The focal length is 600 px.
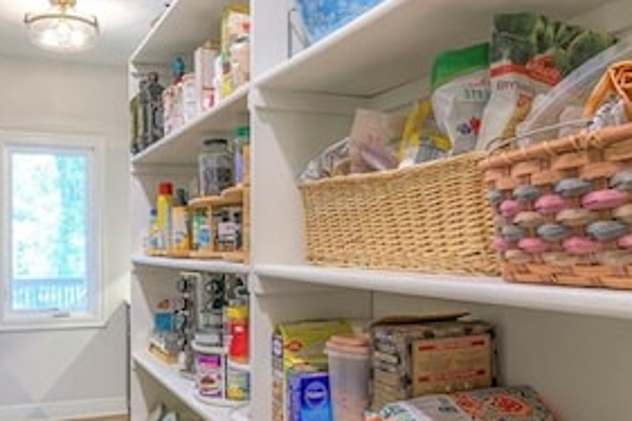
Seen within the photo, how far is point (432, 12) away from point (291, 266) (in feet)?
1.60

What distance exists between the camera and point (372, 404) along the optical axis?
1.02 meters

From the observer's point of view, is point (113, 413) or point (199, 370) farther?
point (113, 413)

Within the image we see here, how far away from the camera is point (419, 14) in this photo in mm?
898

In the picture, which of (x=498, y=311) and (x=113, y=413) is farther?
(x=113, y=413)

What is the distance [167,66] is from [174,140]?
600mm

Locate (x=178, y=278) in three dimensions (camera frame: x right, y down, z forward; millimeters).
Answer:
(-547, 267, 2257)

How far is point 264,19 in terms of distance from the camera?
124 centimetres

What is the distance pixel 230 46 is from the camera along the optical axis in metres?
1.46

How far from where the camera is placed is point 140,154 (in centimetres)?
219

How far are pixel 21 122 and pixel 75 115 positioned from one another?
14.8 inches

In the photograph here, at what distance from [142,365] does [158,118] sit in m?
0.92

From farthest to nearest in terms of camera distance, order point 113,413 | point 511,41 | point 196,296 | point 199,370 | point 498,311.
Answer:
point 113,413, point 196,296, point 199,370, point 498,311, point 511,41

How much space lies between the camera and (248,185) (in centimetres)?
126

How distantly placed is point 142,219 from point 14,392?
2.31 m

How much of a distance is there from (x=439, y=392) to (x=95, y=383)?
3.69m

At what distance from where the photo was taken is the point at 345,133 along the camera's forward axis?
131 centimetres

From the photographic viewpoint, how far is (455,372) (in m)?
1.00

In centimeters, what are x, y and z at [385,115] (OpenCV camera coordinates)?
(11, -16, 110)

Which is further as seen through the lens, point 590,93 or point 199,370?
point 199,370

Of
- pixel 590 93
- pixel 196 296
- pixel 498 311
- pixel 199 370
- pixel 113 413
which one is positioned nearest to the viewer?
pixel 590 93

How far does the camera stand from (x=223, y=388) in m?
1.58

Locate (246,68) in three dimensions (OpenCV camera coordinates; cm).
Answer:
(-17, -32, 138)
